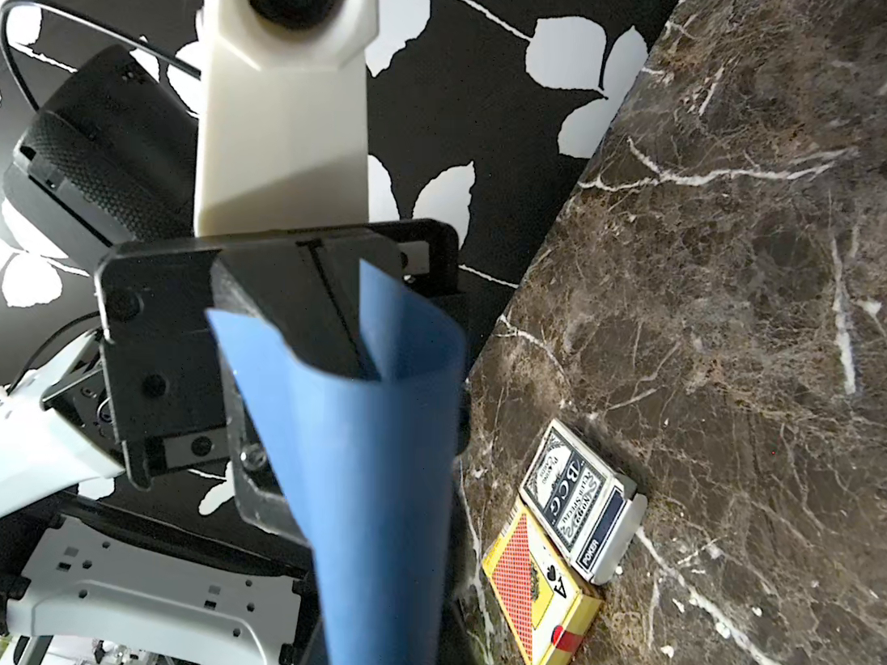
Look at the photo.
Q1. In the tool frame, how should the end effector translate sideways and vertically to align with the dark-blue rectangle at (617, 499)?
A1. Right by 5.9 in, then down by 6.9 in.

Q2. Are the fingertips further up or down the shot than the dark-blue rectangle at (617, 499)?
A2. Down.

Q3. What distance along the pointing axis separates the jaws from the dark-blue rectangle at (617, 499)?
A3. 7.7 in.

